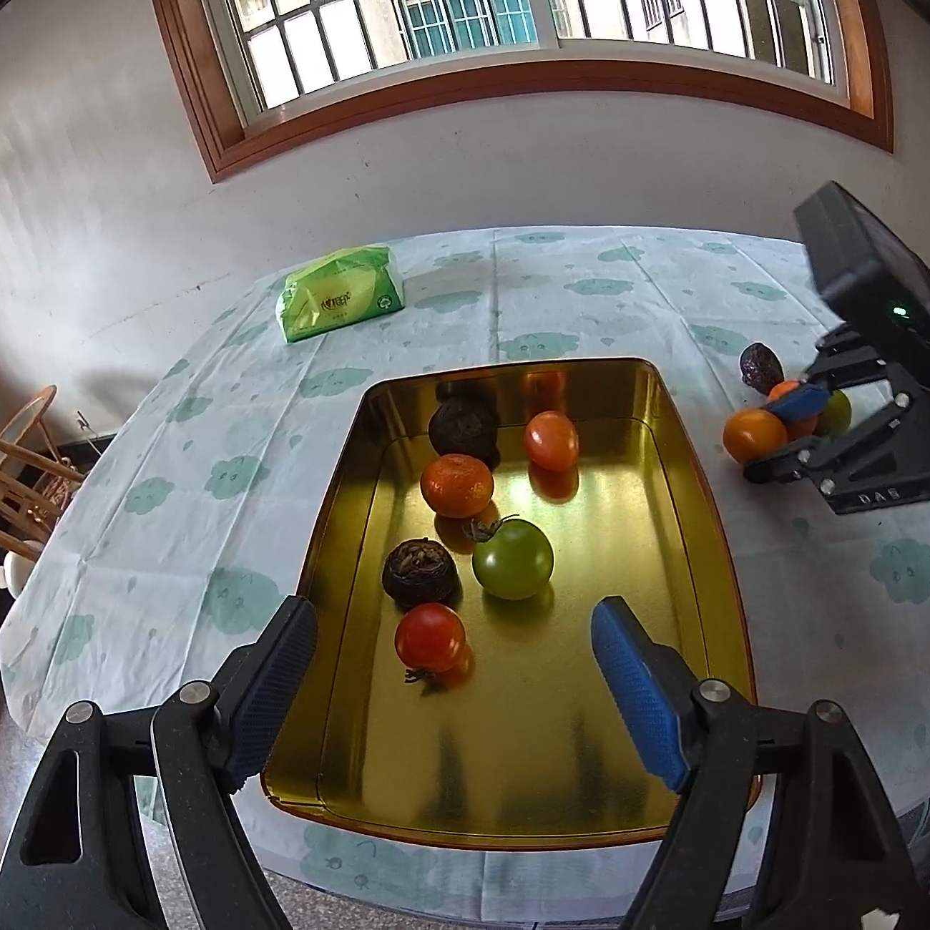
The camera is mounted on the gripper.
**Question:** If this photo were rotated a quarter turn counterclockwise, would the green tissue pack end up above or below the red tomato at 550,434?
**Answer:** Below

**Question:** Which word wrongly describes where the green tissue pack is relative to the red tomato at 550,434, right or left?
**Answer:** Right

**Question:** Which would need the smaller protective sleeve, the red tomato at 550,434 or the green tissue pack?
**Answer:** The red tomato

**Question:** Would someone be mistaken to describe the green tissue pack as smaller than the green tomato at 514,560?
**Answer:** Yes

